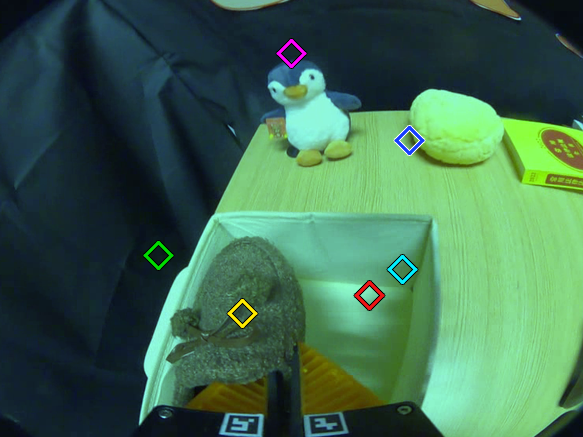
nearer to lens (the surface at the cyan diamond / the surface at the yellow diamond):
The surface at the yellow diamond.
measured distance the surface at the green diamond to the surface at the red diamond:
702 mm.
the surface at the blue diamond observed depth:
459 mm.
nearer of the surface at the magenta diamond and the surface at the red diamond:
The surface at the red diamond.
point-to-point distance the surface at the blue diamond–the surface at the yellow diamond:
488 mm.
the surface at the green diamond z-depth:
751 mm.
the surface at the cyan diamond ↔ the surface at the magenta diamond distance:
667 mm.
